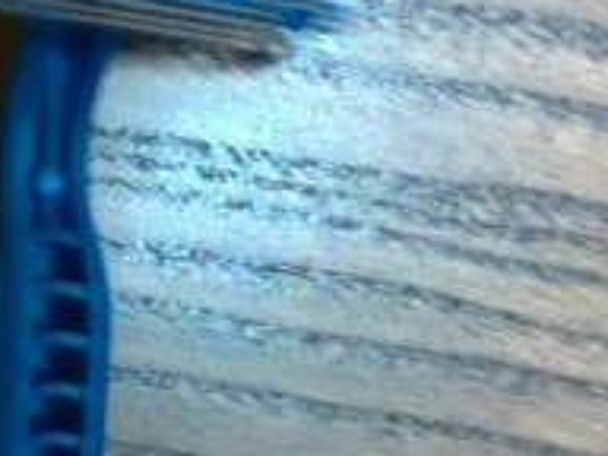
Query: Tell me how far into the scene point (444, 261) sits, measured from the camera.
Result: 10.9 centimeters
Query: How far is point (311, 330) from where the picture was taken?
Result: 10.4 centimeters
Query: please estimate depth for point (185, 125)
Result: 10.0 centimeters
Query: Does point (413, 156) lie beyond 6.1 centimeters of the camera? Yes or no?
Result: yes
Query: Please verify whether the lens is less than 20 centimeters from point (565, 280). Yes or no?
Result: yes
